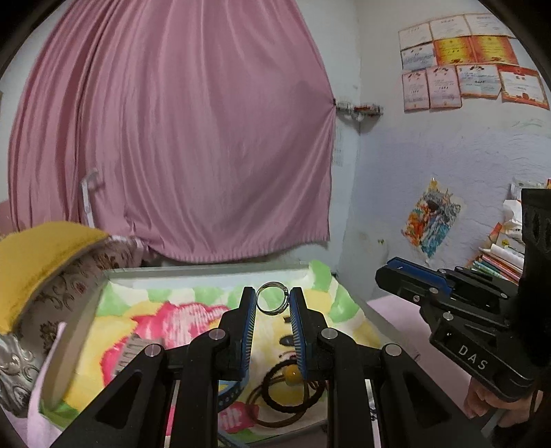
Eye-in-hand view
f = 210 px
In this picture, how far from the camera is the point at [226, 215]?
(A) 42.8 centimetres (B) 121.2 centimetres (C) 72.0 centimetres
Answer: B
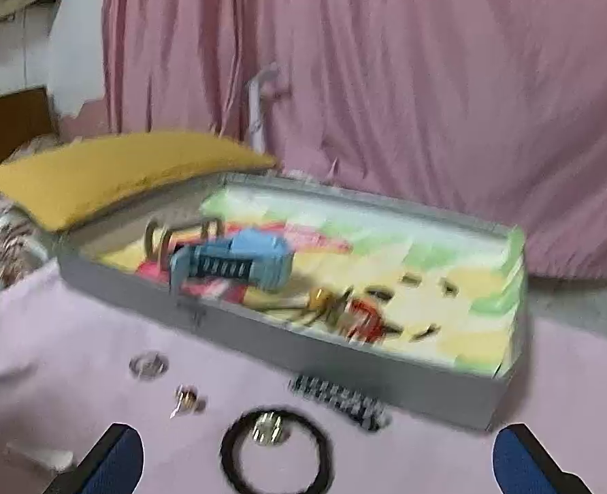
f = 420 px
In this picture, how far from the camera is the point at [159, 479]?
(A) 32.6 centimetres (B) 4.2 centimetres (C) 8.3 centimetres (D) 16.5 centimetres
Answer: D
